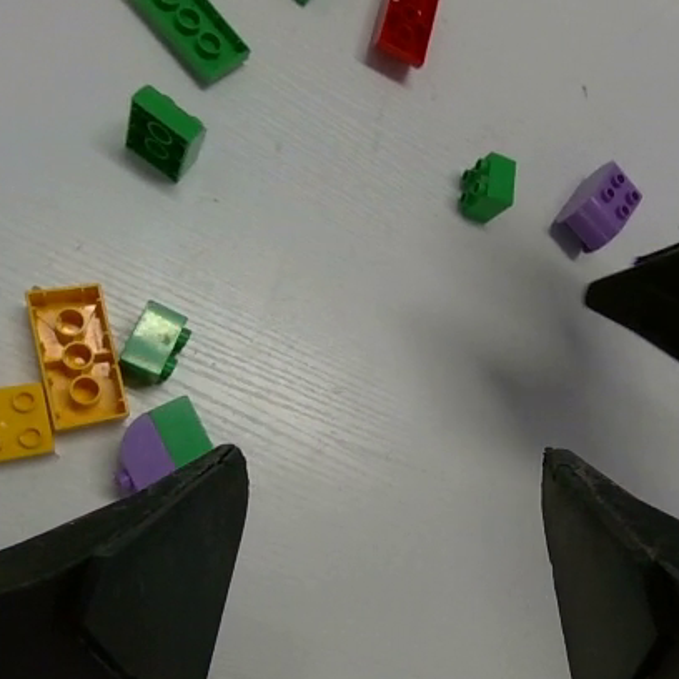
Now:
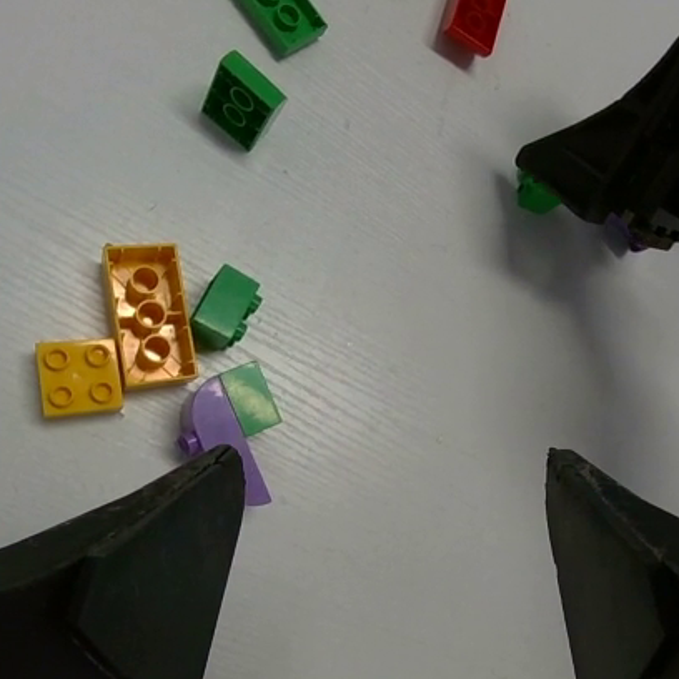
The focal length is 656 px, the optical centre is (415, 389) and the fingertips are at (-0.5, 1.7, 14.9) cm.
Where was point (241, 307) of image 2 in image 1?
[169, 343]
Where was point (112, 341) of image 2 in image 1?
[39, 386]
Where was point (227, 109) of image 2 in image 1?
[148, 142]
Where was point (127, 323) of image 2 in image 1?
[54, 366]
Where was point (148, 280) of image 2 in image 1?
[75, 321]
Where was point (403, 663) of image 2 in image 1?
out of view
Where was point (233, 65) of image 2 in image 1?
[146, 101]
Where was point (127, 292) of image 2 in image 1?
[55, 333]
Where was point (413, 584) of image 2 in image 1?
[372, 606]
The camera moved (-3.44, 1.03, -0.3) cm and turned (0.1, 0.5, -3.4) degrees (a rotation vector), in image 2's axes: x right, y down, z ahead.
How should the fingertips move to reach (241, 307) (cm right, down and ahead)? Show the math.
In image 1: (169, 343)
Lens distortion: small
Without the rotation = (169, 343) rotated by (-0.1, -0.5, 3.4) degrees = (166, 329)
Disparity in x = 166 - 241 = -75 px
Pixels from centre = 166 - 415 = -249 px
Depth = (focal length * move right - pixels from centre * move ahead) / disparity = (656 * (-3.44) - (-249) * (-0.3)) / (-75) = (-2256.64 - 74.7) / (-75) = -2331.34 / (-75) = 31.1 cm
Right of the camera = (x - centre x) * depth / focal length = (241 - 415) * 31.1 / 656 = -8.2 cm
Down from the camera = (y - centre y) * depth / focal length = (307 - 389) * 31.1 / 656 = -3.9 cm
Offset = (right, down, depth) - fingertips = (-8.2, -3.9, 31.1) - (-0.5, 1.7, 14.9) = (-7.7, -5.6, 16.2) cm
Would the fingertips close on that exact spot? no
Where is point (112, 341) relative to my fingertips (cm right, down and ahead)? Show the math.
In image 1: (39, 386)
Lens distortion: small
Without the rotation = (39, 386) rotated by (-0.1, -0.5, 3.4) degrees = (32, 365)
Disparity in x = 32 - 112 = -80 px
Pixels from centre = 32 - 415 = -383 px
Depth = (focal length * move right - pixels from centre * move ahead) / disparity = (656 * (-3.44) - (-383) * (-0.3)) / (-80) = (-2256.64 - 114.9) / (-80) = -2371.54 / (-80) = 29.6 cm
Right of the camera = (x - centre x) * depth / focal length = (112 - 415) * 29.6 / 656 = -13.7 cm
Down from the camera = (y - centre y) * depth / focal length = (341 - 389) * 29.6 / 656 = -2.2 cm
Offset = (right, down, depth) - fingertips = (-13.7, -2.2, 29.6) - (-0.5, 1.7, 14.9) = (-13.2, -3.9, 14.7) cm
Would the fingertips close on that exact spot? no
